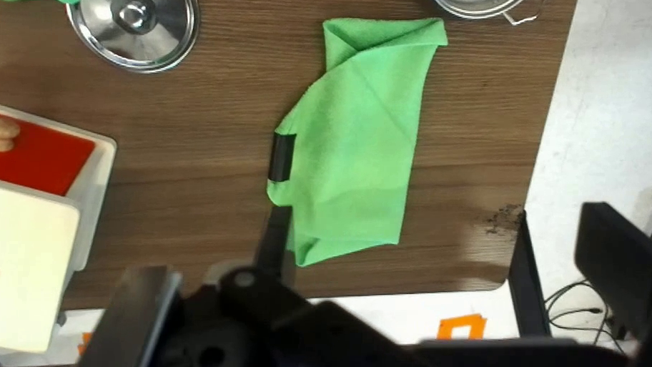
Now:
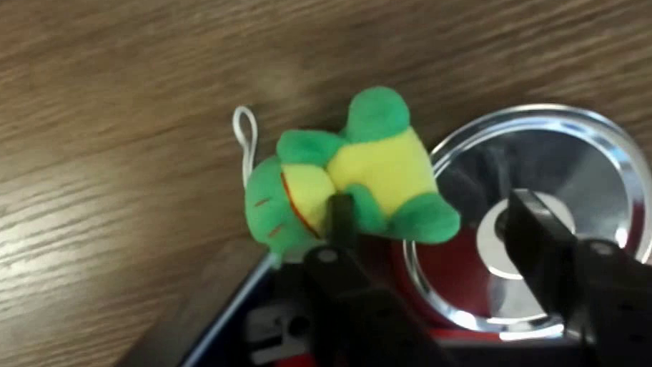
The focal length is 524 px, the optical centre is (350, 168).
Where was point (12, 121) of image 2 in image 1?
out of view
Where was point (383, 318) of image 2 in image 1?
on the gripper
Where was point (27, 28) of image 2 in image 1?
out of view
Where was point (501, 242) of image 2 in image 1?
[124, 14]
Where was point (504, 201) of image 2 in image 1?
out of view
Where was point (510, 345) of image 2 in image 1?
on the gripper
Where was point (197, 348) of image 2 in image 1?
on the gripper
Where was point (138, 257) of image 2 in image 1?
out of view
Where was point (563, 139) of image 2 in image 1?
out of view
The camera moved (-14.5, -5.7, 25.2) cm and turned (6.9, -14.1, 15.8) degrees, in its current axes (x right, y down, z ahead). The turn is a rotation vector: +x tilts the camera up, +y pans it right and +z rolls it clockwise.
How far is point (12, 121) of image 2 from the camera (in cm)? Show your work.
Same point in image 1: out of view, so can't triangulate
Depth ≈ 18.0 cm
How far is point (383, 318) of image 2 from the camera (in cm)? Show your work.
Same point in image 1: it moves with the camera, so can't triangulate
Depth ≈ 9.4 cm
